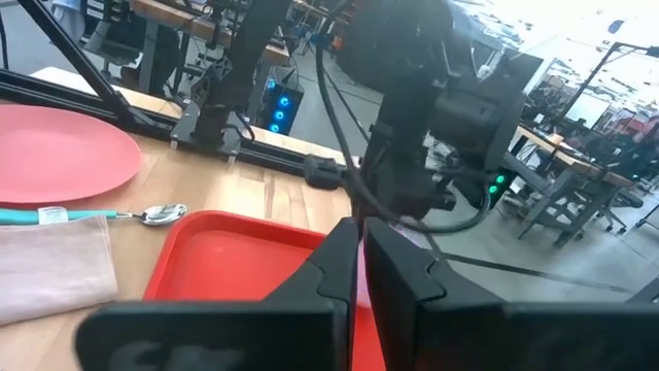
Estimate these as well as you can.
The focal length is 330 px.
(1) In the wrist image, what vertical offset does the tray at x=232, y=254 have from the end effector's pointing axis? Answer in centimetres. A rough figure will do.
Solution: 19 centimeters down.
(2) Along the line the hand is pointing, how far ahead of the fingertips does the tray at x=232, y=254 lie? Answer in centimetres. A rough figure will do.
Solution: 30 centimeters.
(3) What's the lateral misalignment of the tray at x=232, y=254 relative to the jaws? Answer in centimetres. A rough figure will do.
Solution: 14 centimeters to the left.
